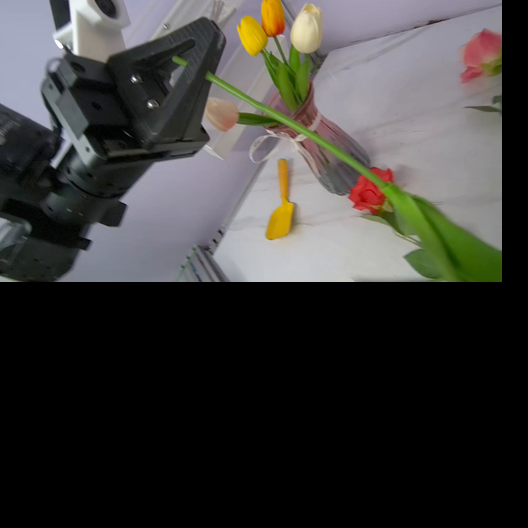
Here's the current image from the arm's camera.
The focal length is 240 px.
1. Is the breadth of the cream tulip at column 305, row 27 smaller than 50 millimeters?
yep
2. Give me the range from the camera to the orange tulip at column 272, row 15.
311 millimeters
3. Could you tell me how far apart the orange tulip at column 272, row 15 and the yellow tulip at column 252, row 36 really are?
37 millimeters
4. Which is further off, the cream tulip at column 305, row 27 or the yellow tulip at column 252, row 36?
the yellow tulip
